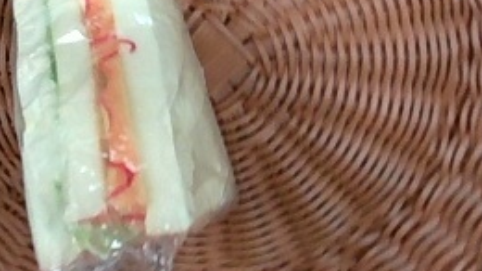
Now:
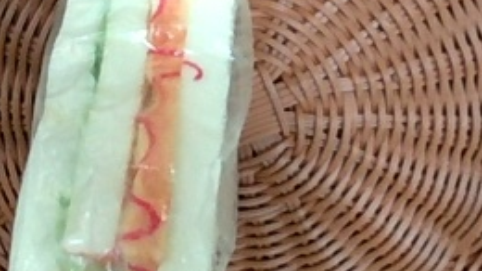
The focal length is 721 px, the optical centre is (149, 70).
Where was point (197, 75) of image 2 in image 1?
[131, 48]
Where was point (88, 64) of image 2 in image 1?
[45, 71]
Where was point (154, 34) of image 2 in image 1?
[89, 28]
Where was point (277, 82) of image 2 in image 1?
[228, 22]
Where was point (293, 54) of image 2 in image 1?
out of view
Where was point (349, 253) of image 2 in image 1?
[349, 141]
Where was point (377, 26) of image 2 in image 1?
out of view
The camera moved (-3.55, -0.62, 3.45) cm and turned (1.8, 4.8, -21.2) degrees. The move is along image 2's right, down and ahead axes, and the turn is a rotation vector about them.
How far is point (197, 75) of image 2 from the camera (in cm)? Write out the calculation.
Match in image 1: (131, 48)
Lens distortion: small
Without the rotation = (131, 48) rotated by (-1.8, -4.8, 21.2) degrees = (77, 54)
Parallax in x = 77 − 197 = -120 px
Pixels from centre = 77 − 149 = -72 px
Depth = (focal length × move right − pixels from centre × move ahead) ÷ parallax = (721 × (-3.55) − (-72) × 3.45) ÷ (-120) = (-2559.55 − (-248.4)) ÷ (-120) = -2311.15 ÷ (-120) = 19.3 cm
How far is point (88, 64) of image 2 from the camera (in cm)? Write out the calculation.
Match in image 1: (45, 71)
Lens distortion: small
Without the rotation = (45, 71) rotated by (-1.8, -4.8, 21.2) degrees = (-13, 44)
Parallax in x = -13 − 88 = -101 px
Pixels from centre = -13 − 149 = -162 px
Depth = (focal length × move right − pixels from centre × move ahead) ÷ parallax = (721 × (-3.55) − (-162) × 3.45) ÷ (-101) = (-2559.55 − (-558.9)) ÷ (-101) = -2000.65 ÷ (-101) = 19.8 cm
